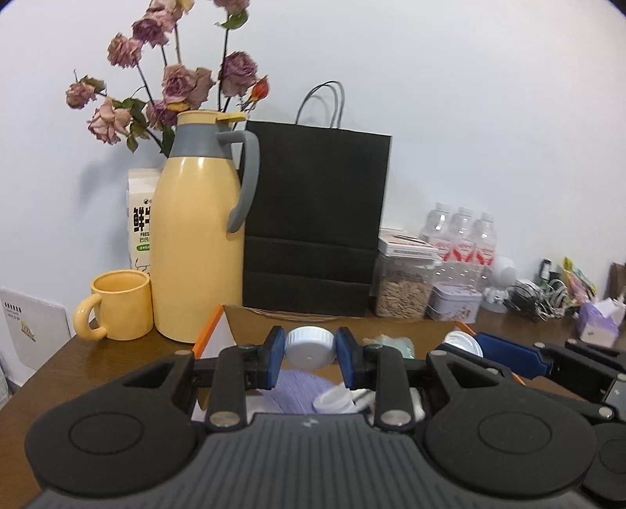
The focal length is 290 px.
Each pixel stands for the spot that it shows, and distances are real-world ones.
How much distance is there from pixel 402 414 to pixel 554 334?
0.71 metres

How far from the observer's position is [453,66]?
0.52m

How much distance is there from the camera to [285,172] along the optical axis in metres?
0.48

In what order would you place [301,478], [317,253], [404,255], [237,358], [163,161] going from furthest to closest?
[163,161]
[317,253]
[404,255]
[237,358]
[301,478]

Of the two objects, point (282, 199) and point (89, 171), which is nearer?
point (282, 199)

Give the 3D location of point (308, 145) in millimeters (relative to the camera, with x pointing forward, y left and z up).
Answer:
(470, 4, 197)

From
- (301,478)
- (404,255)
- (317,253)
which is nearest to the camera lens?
(301,478)

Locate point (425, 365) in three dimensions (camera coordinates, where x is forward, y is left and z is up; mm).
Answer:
(98, -42, -39)

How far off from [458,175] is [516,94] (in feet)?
1.04

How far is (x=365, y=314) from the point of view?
1.791ft

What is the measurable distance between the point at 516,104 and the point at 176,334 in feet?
2.96

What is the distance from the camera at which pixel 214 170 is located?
34.4 cm

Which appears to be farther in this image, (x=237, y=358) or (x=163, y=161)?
(x=163, y=161)

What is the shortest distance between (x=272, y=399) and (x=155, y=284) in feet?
0.77

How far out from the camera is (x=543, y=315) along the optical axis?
0.58 metres

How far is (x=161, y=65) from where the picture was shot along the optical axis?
0.49 metres

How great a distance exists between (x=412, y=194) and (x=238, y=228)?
409 millimetres

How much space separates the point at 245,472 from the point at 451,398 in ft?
0.18

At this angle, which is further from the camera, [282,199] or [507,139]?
[507,139]

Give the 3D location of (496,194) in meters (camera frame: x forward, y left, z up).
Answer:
(0.606, -0.459, 0.167)

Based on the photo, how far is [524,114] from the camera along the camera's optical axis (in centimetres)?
54.8

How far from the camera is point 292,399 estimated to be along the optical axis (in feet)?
0.86

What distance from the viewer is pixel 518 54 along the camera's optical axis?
493mm
